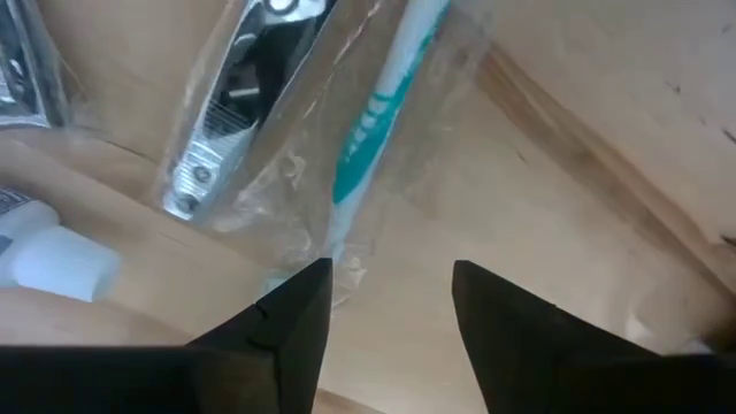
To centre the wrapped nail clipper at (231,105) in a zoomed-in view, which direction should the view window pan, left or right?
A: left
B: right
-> A
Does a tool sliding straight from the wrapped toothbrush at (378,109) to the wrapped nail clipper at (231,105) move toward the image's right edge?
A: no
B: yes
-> A
